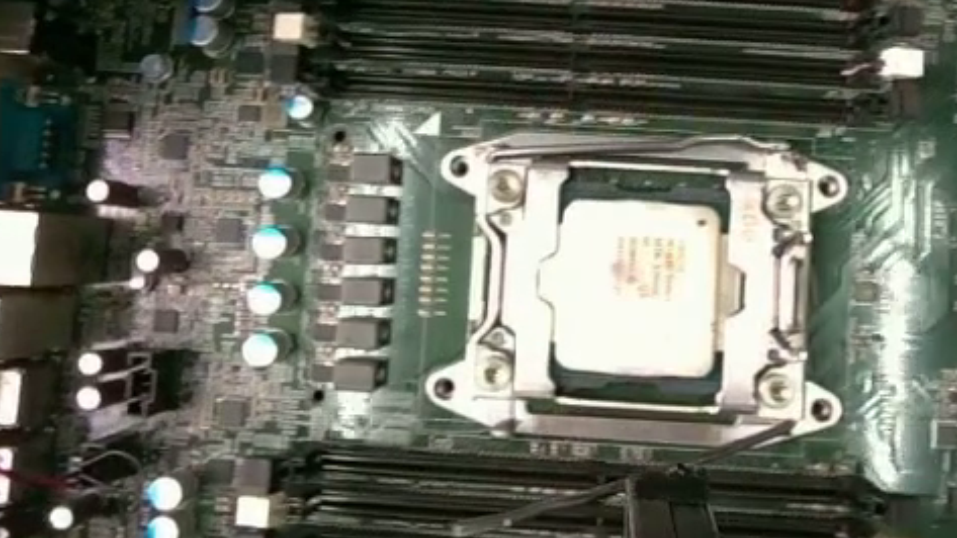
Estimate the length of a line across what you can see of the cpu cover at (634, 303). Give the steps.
Physical size ≈ 7.5 cm
Opposite edges: (631, 441), (639, 140)
Size in pixels = √((639 − 631)² + (441 − 140)²) = 301 px
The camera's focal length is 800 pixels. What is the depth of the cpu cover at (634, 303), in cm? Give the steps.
Distance = focal length × physical size / size in pixels = 800 × 7.5 / 301 = 19.9 cm
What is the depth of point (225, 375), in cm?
20.2
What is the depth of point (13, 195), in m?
0.198
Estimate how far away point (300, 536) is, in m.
0.190
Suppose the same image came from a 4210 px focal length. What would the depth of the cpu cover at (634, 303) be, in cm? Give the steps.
Distance = focal length × physical size / size in pixels = 4210 × 7.5 / 301 = 104.9 cm
